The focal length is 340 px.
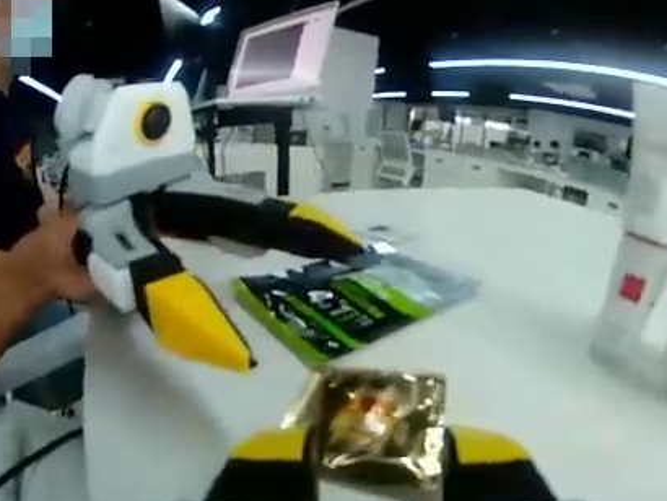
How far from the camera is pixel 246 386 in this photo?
0.485ft

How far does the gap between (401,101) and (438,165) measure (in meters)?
2.880

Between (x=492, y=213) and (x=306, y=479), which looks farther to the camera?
(x=492, y=213)

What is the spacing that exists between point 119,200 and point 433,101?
581.5cm

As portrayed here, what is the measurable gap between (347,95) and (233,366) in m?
4.962

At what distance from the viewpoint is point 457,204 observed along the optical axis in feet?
1.967

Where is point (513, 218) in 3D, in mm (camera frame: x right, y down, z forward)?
(300, -59, 520)

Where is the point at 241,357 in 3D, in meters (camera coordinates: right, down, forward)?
(-0.032, 0.035, 0.108)

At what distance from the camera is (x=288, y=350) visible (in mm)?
176

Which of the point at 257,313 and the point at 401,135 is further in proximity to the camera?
the point at 401,135

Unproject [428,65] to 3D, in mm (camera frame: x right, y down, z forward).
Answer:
(1457, -3100, 4926)

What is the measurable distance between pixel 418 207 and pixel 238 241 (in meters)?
0.403

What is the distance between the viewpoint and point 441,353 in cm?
17.3

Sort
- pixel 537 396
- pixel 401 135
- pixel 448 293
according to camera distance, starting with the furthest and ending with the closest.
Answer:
pixel 401 135 → pixel 448 293 → pixel 537 396

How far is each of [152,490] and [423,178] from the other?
3260 millimetres

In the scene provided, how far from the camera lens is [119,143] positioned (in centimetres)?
15.0

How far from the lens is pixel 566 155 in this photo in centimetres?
430.4

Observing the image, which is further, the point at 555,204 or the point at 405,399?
the point at 555,204

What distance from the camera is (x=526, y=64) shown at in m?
3.778

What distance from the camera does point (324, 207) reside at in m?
0.515

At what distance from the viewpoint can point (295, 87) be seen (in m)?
0.689

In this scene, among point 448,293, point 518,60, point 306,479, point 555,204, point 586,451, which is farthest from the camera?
point 518,60

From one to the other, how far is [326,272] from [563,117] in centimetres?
570.0
